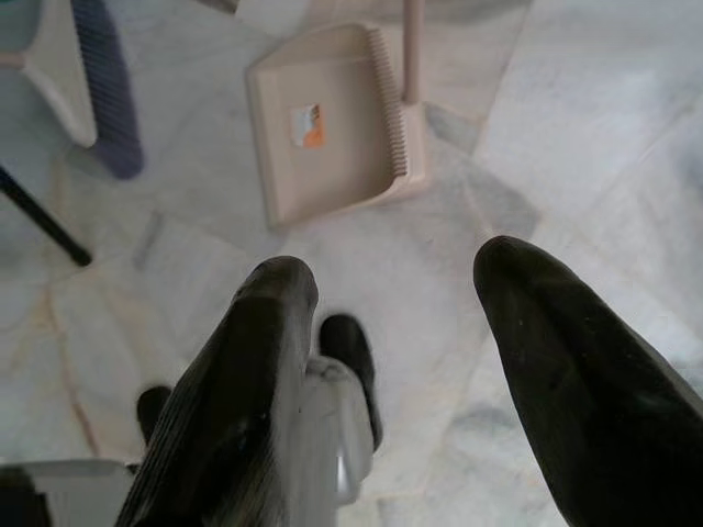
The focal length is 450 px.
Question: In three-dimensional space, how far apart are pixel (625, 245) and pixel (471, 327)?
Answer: 248mm

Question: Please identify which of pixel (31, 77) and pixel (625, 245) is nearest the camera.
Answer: pixel (31, 77)

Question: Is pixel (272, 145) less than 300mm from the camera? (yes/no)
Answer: no

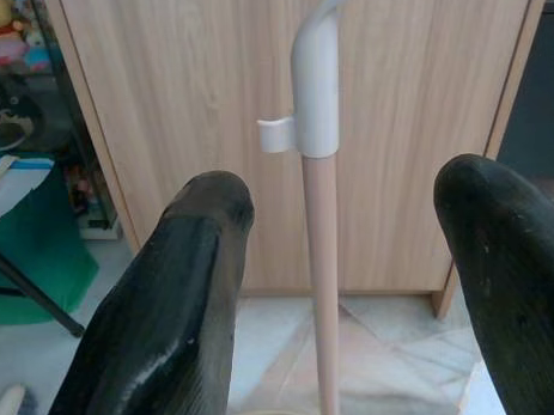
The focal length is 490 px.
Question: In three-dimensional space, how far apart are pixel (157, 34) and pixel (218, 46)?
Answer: 73mm

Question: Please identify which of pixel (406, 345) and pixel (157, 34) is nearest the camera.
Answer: pixel (157, 34)

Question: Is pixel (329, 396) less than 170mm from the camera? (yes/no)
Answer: no

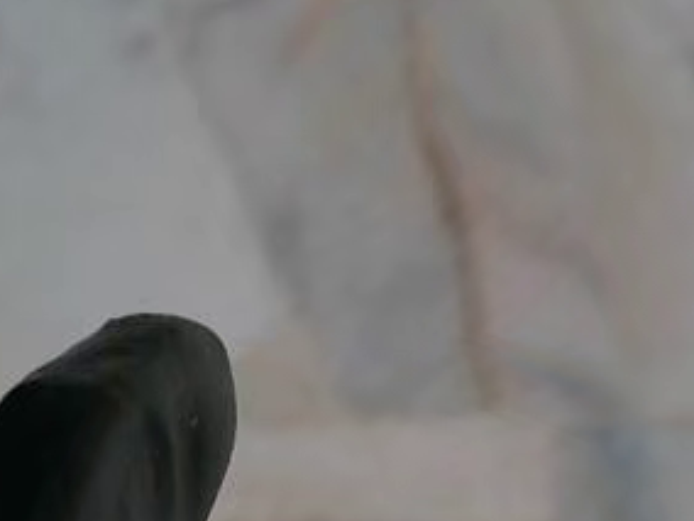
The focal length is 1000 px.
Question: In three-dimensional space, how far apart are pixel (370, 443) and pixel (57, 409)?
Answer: 599mm

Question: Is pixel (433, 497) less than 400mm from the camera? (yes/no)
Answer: no

